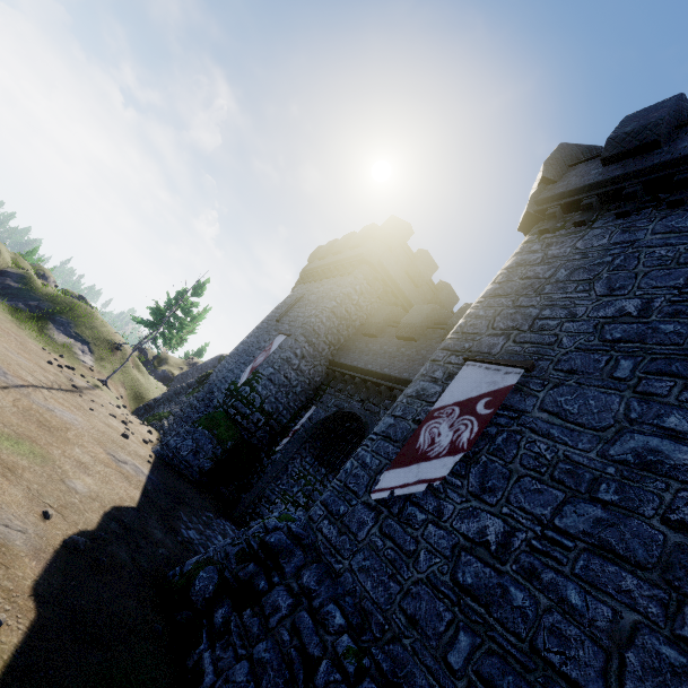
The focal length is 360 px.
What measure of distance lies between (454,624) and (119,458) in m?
11.0

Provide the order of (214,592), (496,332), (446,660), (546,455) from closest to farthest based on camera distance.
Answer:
(446,660), (546,455), (214,592), (496,332)

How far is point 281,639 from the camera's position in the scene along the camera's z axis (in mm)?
5749

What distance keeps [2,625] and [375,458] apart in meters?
6.41

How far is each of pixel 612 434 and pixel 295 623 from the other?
5.81 m

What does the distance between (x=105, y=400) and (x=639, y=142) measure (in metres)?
22.8

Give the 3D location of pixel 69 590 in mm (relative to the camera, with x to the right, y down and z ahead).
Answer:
(-4368, 3922, 5666)

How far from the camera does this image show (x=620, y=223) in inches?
351

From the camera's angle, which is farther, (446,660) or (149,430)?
(149,430)

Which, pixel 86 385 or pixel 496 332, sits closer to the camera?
pixel 496 332

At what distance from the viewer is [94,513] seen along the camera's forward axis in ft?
26.1

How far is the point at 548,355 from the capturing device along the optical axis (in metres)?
7.33

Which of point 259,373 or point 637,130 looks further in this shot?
point 259,373

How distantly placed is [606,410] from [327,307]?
15118 millimetres

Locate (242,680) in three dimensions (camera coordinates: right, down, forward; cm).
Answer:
(-155, 512, 544)

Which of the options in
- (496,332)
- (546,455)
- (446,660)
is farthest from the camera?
(496,332)

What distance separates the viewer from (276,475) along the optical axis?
52.3ft

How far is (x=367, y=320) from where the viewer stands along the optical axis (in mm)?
19090

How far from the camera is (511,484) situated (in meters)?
5.87

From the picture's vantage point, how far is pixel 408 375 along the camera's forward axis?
13976 mm

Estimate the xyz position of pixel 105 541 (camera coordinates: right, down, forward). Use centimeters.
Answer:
(-494, 410, 740)

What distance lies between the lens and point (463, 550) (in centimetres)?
557

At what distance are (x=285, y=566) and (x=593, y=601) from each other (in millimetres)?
5158
